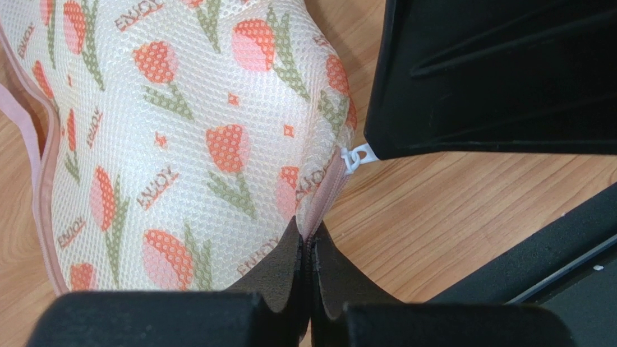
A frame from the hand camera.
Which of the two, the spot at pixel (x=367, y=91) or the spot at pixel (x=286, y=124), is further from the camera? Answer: The spot at pixel (x=367, y=91).
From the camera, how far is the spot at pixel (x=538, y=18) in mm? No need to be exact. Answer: 69 mm.
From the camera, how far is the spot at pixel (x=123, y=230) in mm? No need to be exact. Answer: 164 mm.
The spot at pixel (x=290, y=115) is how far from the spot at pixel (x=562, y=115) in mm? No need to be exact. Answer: 107 mm.
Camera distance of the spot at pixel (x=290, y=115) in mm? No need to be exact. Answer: 162 mm.
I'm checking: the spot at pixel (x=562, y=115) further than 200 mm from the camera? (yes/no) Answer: No.
